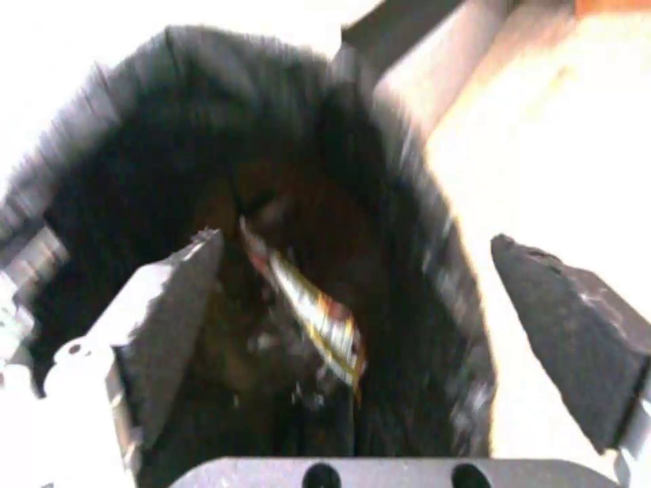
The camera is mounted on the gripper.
Query: I wonder if the spot at pixel <20, 52> is further away from the camera than the spot at pixel <112, 106>.
Result: yes
Query: What's the length of the vector from the spot at pixel <112, 106> to the spot at pixel <20, 52>?
Result: 383 millimetres
Query: Range to the spot at pixel <532, 134>?
Result: 748 millimetres
Query: Less than 900 millimetres from the camera: is that where the spot at pixel <647, 186> is?
Result: yes
Query: Quick one: depth of the spot at pixel <629, 250>?
Result: 507 millimetres
